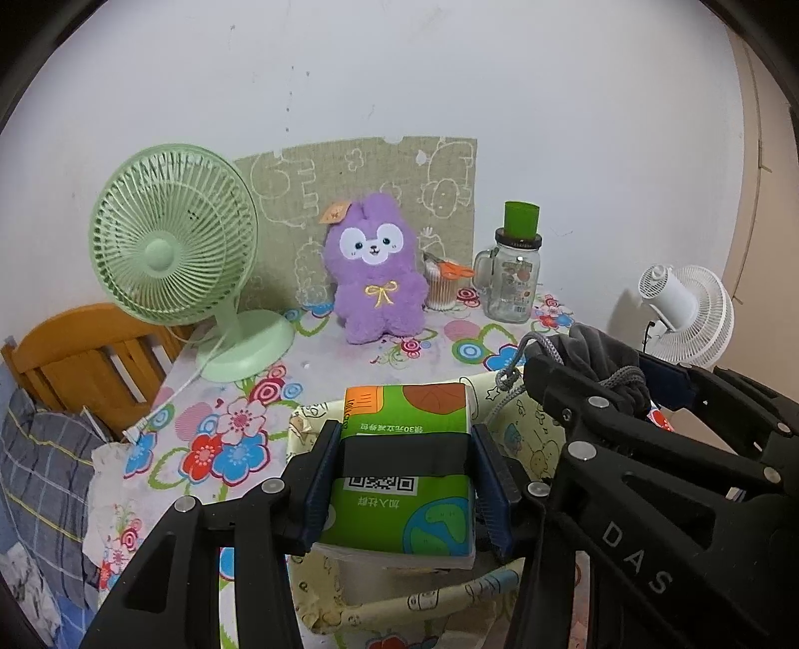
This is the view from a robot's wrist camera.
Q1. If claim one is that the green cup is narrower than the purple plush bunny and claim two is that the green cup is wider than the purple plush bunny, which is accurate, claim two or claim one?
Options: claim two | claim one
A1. claim one

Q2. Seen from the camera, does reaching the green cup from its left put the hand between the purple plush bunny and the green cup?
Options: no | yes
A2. yes

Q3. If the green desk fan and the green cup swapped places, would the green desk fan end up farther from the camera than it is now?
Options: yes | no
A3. yes

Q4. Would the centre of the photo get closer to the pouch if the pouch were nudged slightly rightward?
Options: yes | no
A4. no

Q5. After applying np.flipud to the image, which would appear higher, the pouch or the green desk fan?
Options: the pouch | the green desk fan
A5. the pouch

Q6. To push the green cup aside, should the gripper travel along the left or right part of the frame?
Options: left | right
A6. right

